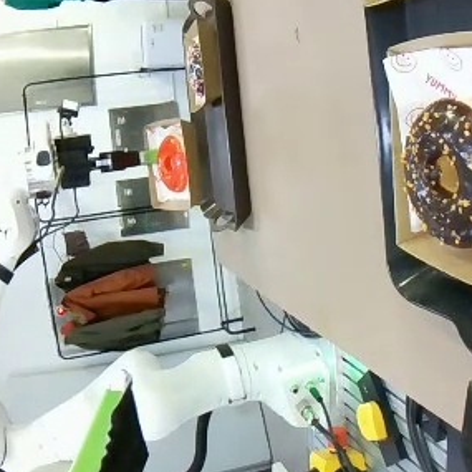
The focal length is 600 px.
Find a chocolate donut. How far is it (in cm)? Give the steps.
Pixel: (461, 164)
Edge pixels: (459, 101), (459, 247)
Size in the image = 247 - 101 = 146 px
Real size ≈ 8.7 cm
Distance from the camera = focal length · real size / size in the image = 600 · 8.7 / 146 = 35.8 cm
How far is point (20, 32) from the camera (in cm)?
397.9
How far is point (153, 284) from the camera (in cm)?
434.8
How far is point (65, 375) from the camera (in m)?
4.34
